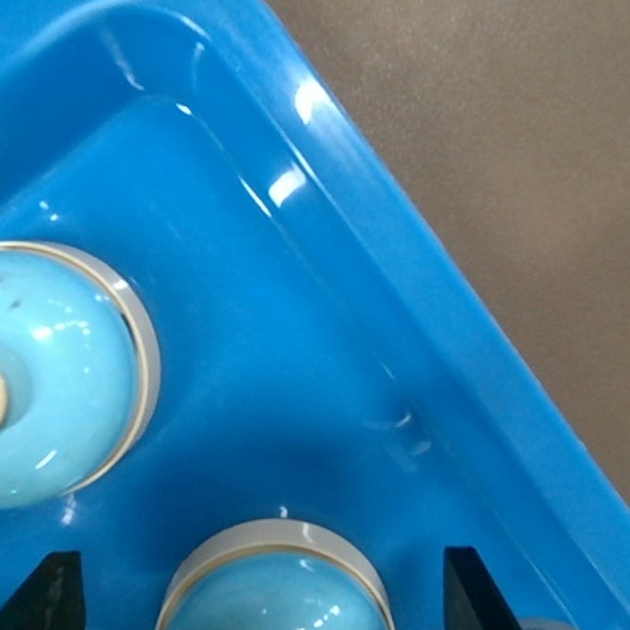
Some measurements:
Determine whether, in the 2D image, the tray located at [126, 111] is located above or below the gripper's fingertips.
Above.
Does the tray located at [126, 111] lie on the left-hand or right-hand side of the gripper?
Left.
